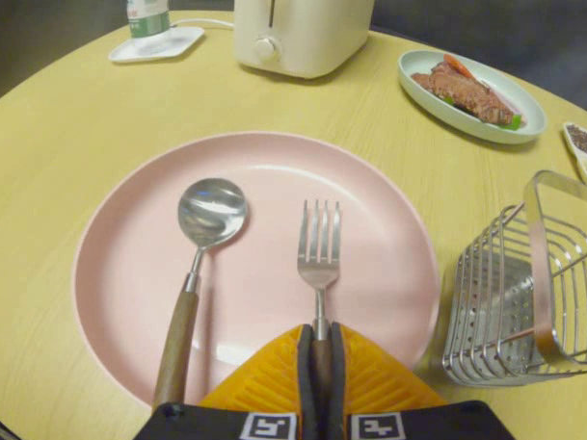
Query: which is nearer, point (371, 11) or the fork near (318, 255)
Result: the fork near (318, 255)
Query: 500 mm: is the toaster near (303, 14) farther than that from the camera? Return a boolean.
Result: false
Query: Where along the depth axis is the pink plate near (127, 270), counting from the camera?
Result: 174 mm
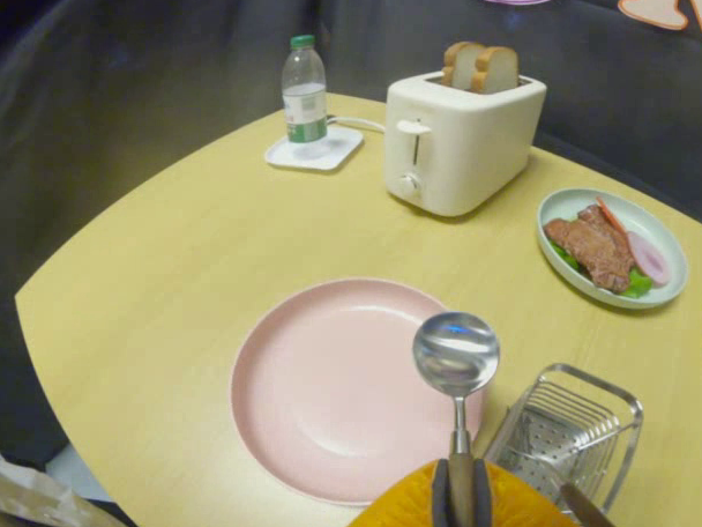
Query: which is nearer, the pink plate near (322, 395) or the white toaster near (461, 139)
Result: the pink plate
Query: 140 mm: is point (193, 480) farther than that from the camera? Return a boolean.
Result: true
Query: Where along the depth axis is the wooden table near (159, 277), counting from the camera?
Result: 436 mm
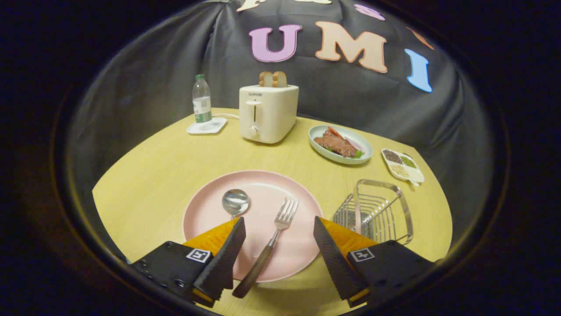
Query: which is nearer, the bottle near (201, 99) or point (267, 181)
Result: point (267, 181)
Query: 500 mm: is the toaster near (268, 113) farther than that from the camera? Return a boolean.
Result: false
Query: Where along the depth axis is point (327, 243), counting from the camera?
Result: 95 mm
